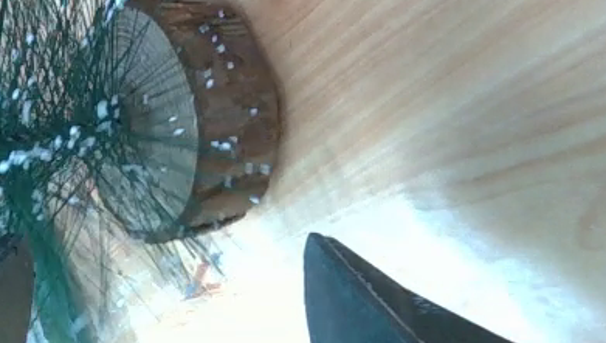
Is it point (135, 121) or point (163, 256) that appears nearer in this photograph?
point (135, 121)

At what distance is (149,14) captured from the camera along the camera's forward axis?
173 millimetres

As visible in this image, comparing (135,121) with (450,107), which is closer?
(450,107)

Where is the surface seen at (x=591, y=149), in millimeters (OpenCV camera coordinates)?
(51, -4, 134)

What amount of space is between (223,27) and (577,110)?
0.091 metres

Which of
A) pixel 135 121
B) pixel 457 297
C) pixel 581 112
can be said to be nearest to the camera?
pixel 581 112

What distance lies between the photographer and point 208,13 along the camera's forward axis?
0.184 meters

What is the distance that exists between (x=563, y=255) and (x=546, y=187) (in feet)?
0.045

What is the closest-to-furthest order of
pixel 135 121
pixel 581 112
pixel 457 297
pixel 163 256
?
pixel 581 112
pixel 457 297
pixel 135 121
pixel 163 256

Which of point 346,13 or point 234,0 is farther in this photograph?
point 234,0

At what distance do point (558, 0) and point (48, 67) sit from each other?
0.121 metres

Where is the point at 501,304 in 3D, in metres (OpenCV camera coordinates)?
(0.042, 0.029, 0.155)

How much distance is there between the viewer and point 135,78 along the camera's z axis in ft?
0.586

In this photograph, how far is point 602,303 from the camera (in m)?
0.139

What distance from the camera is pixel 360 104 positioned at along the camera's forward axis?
0.171 m

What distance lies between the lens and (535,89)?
0.455 feet

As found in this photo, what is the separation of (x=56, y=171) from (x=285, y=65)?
0.070 meters

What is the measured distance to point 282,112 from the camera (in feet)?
0.627

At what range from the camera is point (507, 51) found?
0.141 metres

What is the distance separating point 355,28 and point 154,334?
0.563ft

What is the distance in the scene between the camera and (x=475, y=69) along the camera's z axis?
0.482 feet

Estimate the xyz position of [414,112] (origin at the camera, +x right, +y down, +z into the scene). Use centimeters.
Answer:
(2.4, -1.3, 16.0)

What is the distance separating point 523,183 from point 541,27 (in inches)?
1.22
